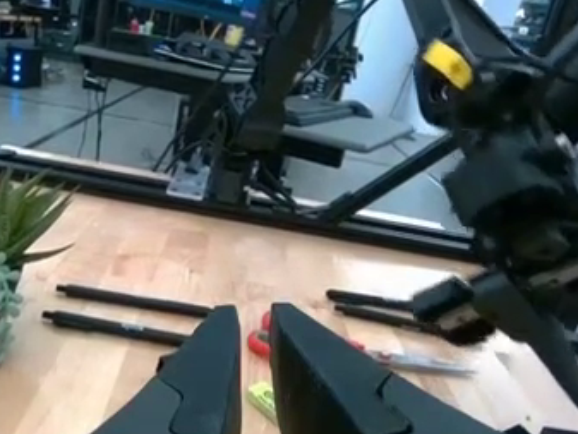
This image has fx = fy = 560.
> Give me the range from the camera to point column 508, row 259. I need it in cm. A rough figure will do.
Approximately 36 centimetres.
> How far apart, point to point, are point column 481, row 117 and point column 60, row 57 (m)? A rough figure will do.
That's roughly 4.51 metres.
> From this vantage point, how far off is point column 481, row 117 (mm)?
The camera is 418 millimetres from point column 481, row 117.
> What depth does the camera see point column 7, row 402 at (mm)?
The depth is 319 millimetres.
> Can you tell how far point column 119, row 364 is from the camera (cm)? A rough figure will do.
Estimated at 38 centimetres.
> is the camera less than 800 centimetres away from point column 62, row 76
yep
